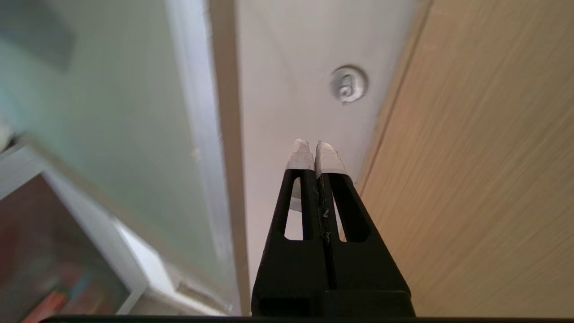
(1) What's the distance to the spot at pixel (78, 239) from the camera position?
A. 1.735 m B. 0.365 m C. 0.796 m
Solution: C. 0.796 m
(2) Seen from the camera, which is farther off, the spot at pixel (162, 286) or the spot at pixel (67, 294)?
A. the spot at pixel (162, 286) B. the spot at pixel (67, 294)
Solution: A. the spot at pixel (162, 286)
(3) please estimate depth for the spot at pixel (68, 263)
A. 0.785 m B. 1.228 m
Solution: A. 0.785 m
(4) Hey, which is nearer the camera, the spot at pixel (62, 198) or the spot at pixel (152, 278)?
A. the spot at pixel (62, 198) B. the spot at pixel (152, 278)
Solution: A. the spot at pixel (62, 198)
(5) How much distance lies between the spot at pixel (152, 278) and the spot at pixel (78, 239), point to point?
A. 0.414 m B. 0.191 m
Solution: A. 0.414 m
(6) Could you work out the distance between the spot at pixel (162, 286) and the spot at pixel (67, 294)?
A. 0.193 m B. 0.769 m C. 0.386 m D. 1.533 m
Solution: C. 0.386 m
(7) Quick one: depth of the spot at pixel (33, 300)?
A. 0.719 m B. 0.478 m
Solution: A. 0.719 m
